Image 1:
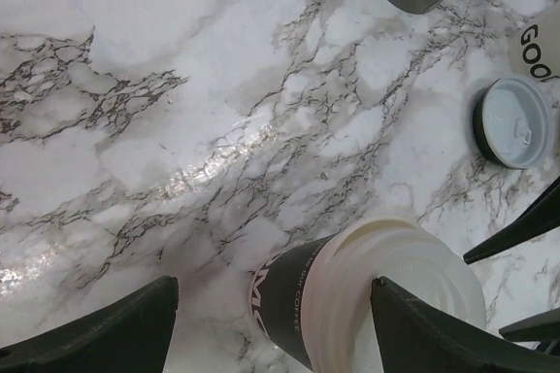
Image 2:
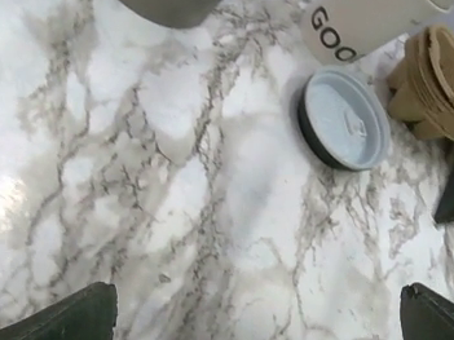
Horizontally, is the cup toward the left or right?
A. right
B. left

A.

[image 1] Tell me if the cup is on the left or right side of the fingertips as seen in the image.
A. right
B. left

A.

